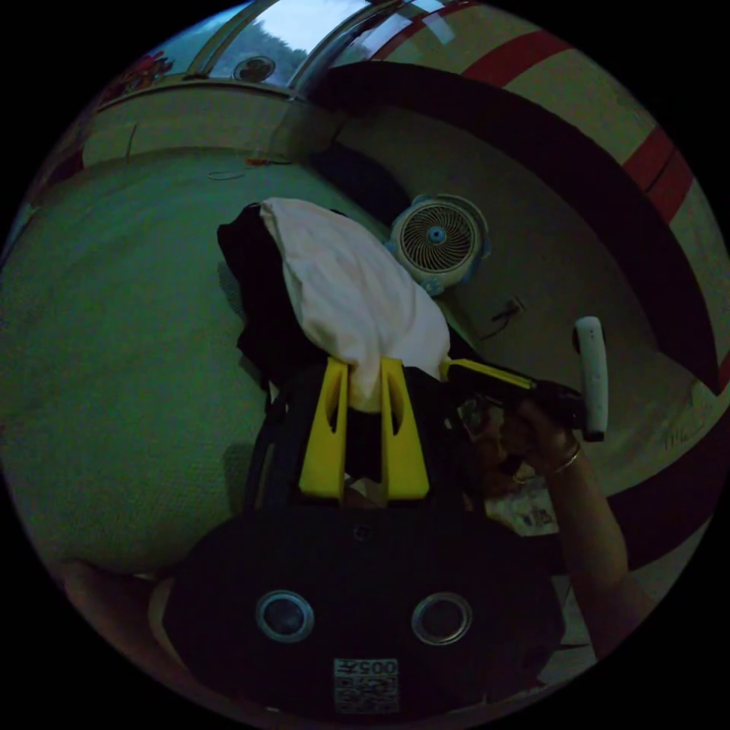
the spot at (266, 534) z-depth ... 4.4 cm
the spot at (331, 518) → the spot at (357, 517) length ... 0.7 cm
lens-to-spot at (391, 531) distance ... 4.7 cm
the spot at (398, 522) to the spot at (265, 539) straight line ... 3.7 cm
